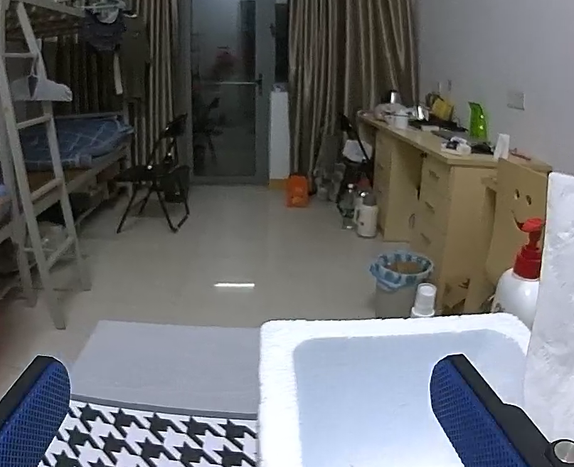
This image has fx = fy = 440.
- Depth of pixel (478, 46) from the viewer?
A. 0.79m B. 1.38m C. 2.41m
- C.
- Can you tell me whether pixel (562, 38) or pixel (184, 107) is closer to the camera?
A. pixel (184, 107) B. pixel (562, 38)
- B.
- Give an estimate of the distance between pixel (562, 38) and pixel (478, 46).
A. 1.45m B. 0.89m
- B.
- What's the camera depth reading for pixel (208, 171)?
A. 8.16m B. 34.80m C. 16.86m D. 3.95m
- D.
